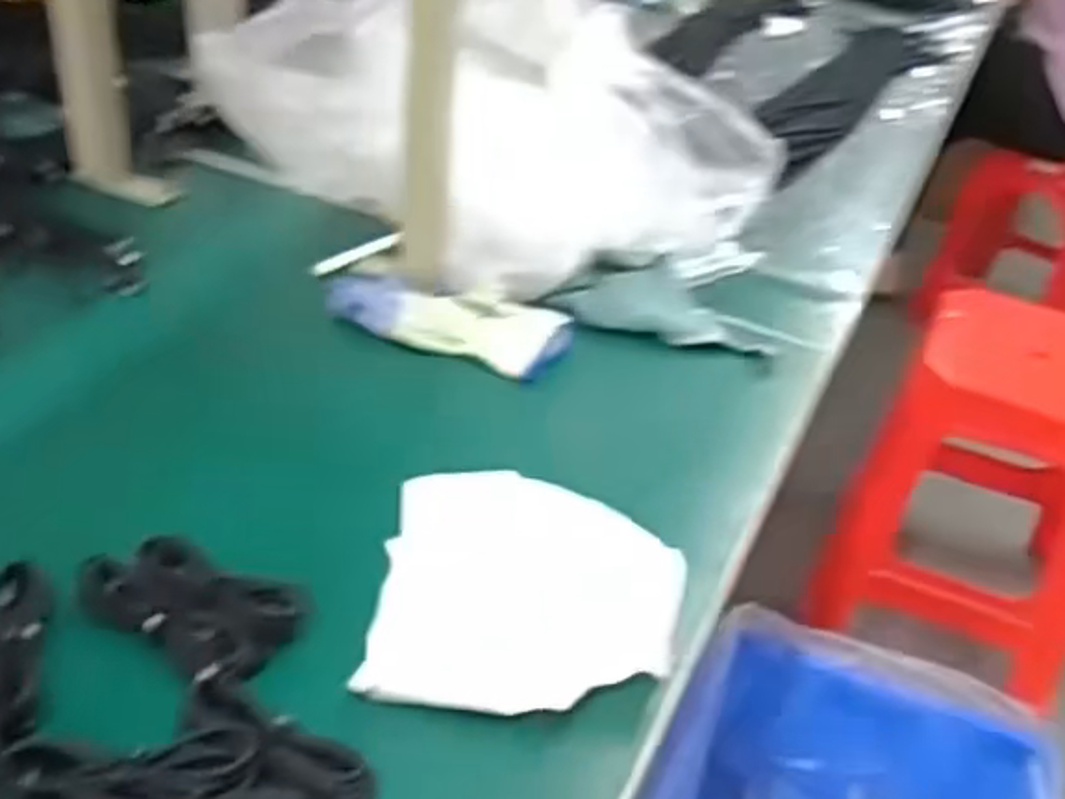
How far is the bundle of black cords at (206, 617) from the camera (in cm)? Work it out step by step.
Opposite edges: (84, 563), (285, 647)
Actual span ~ 12.0 cm
Apparent span = sqrt((285 - 84)**2 + (647 - 563)**2) = 218 px
Focal length ~ 1110 px
Depth = focal length * actual span / apparent span = 1110 * 12.0 / 218 = 61.1 cm
